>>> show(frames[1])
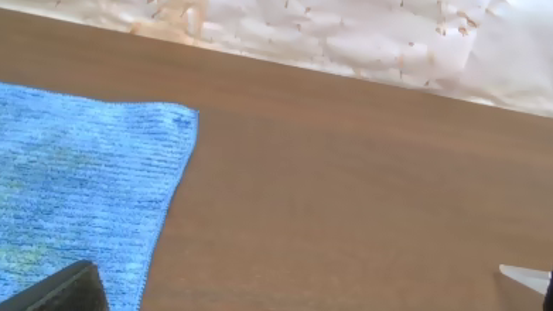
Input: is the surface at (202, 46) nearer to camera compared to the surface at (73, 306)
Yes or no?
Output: No
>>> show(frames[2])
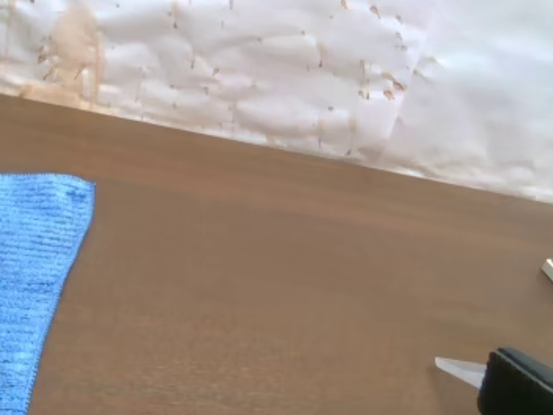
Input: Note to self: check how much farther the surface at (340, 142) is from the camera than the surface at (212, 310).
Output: 29.8 cm
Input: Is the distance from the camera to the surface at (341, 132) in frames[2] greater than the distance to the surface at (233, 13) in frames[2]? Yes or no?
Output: Yes
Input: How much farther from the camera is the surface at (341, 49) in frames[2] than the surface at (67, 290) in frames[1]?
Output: 51.0 cm
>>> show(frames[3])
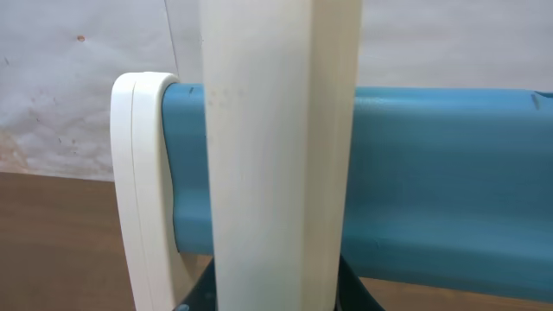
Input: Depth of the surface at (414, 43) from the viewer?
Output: 34.8 cm
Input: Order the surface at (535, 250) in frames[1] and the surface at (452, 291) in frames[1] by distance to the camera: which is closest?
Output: The surface at (452, 291) in frames[1]
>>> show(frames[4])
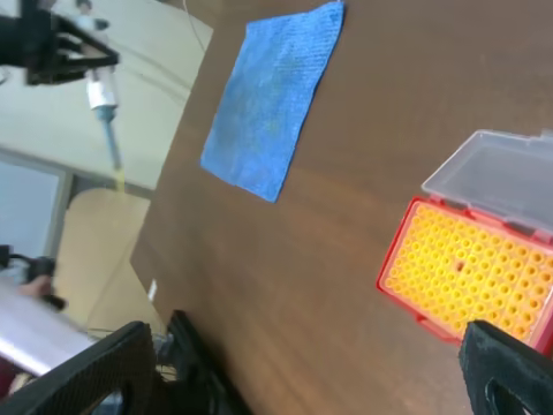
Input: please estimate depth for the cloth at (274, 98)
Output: 62.3 cm
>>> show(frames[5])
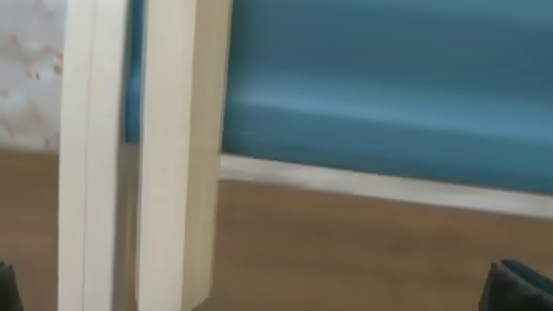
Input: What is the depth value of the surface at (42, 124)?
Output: 52.5 cm
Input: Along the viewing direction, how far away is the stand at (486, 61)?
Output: 16.4 cm
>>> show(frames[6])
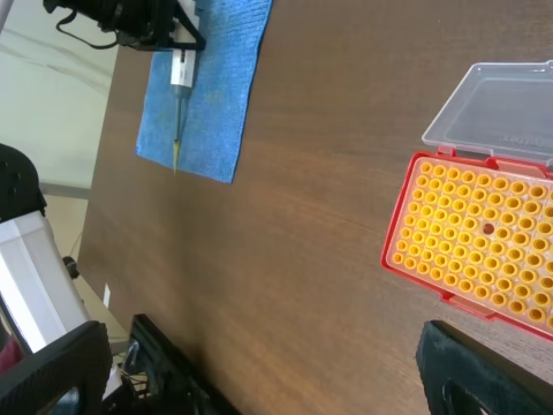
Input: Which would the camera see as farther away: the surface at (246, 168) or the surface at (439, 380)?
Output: The surface at (246, 168)
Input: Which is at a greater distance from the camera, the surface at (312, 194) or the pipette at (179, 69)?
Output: The pipette at (179, 69)
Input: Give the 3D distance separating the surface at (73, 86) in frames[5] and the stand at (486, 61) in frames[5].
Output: 13.7 cm
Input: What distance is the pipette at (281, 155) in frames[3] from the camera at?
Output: 5.1 cm
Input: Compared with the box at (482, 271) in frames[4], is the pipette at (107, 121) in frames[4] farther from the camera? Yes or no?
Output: Yes
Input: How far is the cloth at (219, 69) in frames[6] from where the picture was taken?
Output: 53.0 cm
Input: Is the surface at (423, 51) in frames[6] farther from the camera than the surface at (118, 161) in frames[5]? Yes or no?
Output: Yes
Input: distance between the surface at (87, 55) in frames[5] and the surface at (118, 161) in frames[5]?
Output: 3.9 cm
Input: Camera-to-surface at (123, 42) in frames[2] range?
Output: 56.7 cm
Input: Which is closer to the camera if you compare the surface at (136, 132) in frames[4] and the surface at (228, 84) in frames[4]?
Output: The surface at (228, 84) in frames[4]
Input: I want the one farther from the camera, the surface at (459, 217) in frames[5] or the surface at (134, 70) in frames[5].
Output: The surface at (459, 217) in frames[5]
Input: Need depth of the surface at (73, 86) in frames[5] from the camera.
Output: 16.9 cm
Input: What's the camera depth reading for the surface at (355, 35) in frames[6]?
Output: 37.5 cm
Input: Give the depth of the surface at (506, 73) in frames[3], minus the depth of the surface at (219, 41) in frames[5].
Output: 19.5 cm
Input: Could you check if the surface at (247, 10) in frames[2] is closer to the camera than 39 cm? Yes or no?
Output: No
